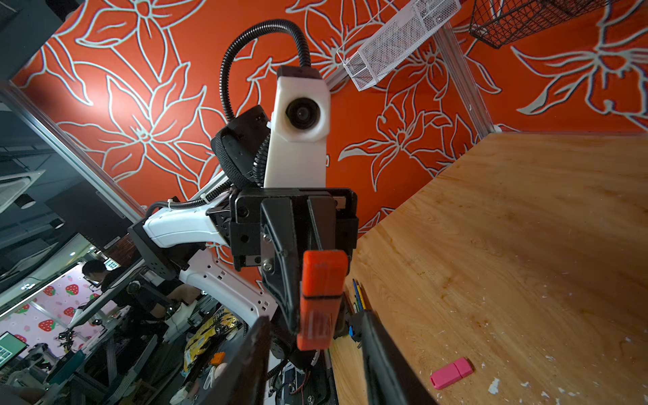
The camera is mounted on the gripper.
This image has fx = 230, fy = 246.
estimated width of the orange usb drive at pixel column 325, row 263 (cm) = 2.2
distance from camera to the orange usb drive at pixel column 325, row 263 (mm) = 118
